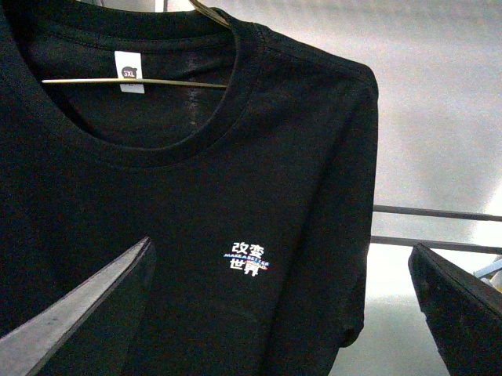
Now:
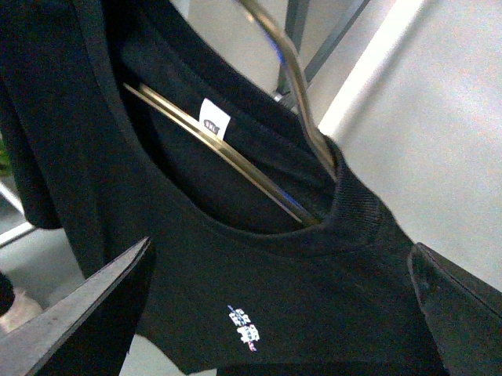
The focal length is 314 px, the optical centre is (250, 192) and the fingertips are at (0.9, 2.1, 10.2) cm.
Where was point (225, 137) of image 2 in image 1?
[143, 74]
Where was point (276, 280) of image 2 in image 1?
[241, 164]
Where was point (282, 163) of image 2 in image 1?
[195, 63]
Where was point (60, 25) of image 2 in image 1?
out of view
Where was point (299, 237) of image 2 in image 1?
[225, 100]
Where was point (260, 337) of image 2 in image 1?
[265, 250]
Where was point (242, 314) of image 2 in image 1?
[239, 246]
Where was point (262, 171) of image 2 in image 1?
[183, 80]
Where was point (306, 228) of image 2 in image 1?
[227, 86]
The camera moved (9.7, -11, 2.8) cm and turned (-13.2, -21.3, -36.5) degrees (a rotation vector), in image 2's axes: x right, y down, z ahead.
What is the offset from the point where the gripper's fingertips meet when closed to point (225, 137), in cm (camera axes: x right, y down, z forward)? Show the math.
In image 1: (143, 74)
Lens distortion: small
Without the rotation = (143, 74) rotated by (13.2, 21.3, 36.5) degrees = (376, -22)
Shift in y = -22 − 137 = -159 px
Pixels from centre = -22 − 192 = -214 px
Depth = (focal length × move down − pixels from centre × move ahead) ÷ shift = (314 × (-11) − (-214) × 2.8) ÷ (-159) = (-3454 − (-599.2)) ÷ (-159) = -2854.8 ÷ (-159) = 18.0 cm
Right of the camera = (x − centre x) × depth ÷ focal length = (225 − 250) × 18.0 ÷ 314 = -1.4 cm
Down from the camera = (y − centre y) × depth ÷ focal length = (137 − 192) × 18.0 ÷ 314 = -3.2 cm
Offset = (right, down, depth) − fingertips = (-1.4, -3.2, 18.0) − (0.9, 2.1, 10.2) = (-2.3, -5.3, 7.8) cm
If I closed now, would that point be between the fingertips? no
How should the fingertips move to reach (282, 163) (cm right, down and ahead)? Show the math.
In image 1: (195, 63)
Lens distortion: small
Without the rotation = (195, 63) rotated by (13.2, 21.3, 36.5) degrees = (439, -8)
Shift in y = -8 − 163 = -171 px
Pixels from centre = -8 − 192 = -200 px
Depth = (focal length × move down − pixels from centre × move ahead) ÷ shift = (314 × (-11) − (-200) × 2.8) ÷ (-171) = (-3454 − (-560)) ÷ (-171) = -2894 ÷ (-171) = 16.9 cm
Right of the camera = (x − centre x) × depth ÷ focal length = (282 − 250) × 16.9 ÷ 314 = 1.7 cm
Down from the camera = (y − centre y) × depth ÷ focal length = (163 − 192) × 16.9 ÷ 314 = -1.6 cm
Offset = (right, down, depth) − fingertips = (1.7, -1.6, 16.9) − (0.9, 2.1, 10.2) = (0.8, -3.7, 6.7) cm
If I closed now, would that point be between the fingertips? no
